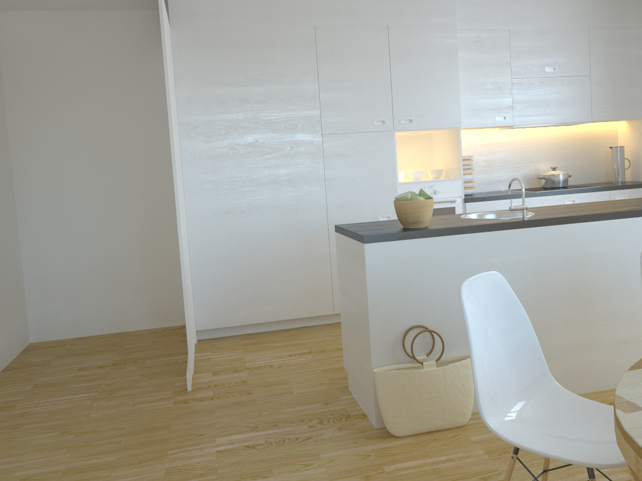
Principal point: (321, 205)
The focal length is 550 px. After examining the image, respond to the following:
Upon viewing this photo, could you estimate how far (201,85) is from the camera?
419 centimetres

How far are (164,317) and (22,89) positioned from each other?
2.21 m

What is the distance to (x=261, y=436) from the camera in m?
2.70

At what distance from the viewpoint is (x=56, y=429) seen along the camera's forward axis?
9.61 feet

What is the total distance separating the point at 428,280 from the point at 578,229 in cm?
86

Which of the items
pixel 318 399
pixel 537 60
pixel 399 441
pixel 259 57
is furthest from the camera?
pixel 537 60

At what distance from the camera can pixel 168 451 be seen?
8.60 ft

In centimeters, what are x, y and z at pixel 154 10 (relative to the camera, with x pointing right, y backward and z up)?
(-140, -467, 164)

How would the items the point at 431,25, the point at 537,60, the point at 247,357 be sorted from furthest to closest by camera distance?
the point at 537,60 → the point at 431,25 → the point at 247,357

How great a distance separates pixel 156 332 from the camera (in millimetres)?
4675

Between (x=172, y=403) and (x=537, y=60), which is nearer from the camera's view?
(x=172, y=403)

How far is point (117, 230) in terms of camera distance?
4.70 meters

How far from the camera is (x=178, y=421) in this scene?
2.94 m

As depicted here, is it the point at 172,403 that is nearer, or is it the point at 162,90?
the point at 172,403

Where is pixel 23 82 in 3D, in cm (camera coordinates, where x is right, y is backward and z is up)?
(-241, -449, 99)

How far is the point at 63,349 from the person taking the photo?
4354 mm

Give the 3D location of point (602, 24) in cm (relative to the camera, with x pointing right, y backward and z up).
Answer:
(259, -510, 167)

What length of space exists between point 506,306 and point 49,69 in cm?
415

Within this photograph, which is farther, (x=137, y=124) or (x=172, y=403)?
(x=137, y=124)

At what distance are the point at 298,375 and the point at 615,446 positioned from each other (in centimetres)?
220

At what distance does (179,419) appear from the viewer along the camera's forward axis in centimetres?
296

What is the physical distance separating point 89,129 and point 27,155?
0.53 metres

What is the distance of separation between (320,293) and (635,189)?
3036 millimetres
